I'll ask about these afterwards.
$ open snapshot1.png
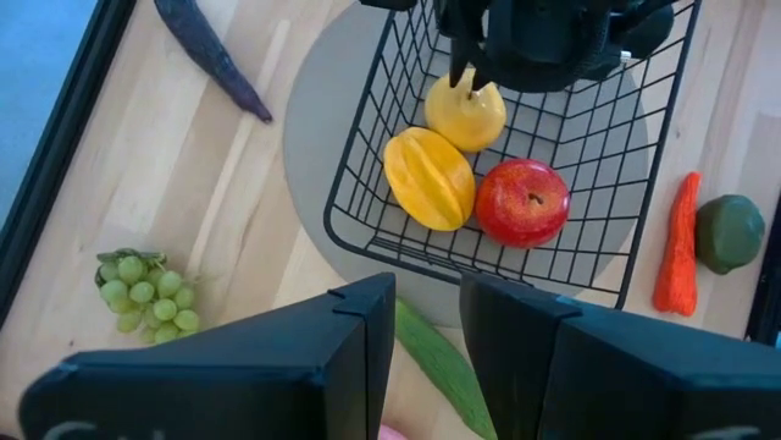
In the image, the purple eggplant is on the left.
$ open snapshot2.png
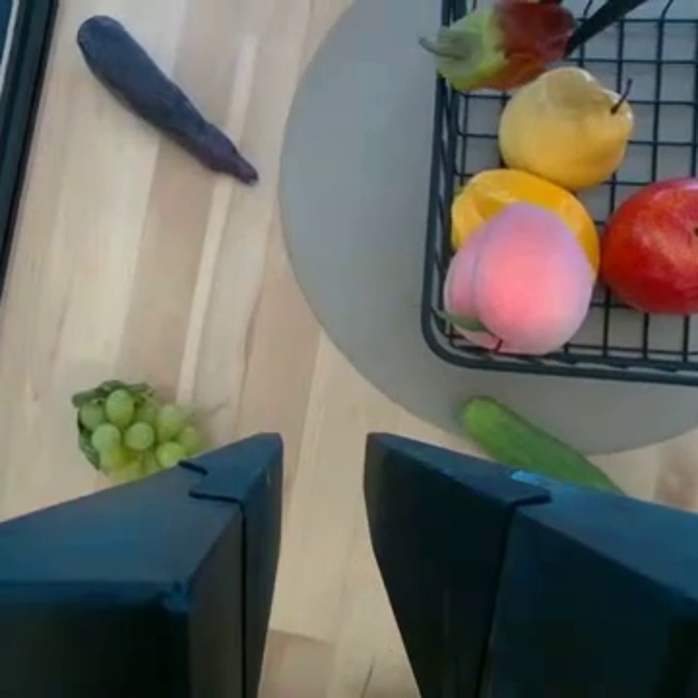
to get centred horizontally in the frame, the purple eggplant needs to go right.
